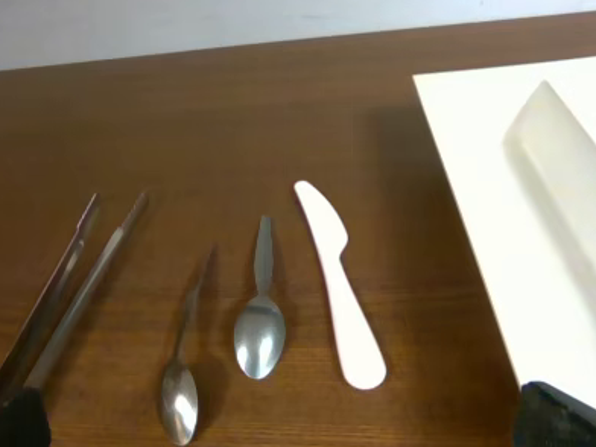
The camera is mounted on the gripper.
Q1. Estimate the straight-line distance from the gripper tips to the white plastic knife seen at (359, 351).
A1. It measures 0.176 metres.

Q2. Estimate the straight-line distance from the gripper tips to the spoon seen at (260, 326).
A2. It measures 0.176 metres.

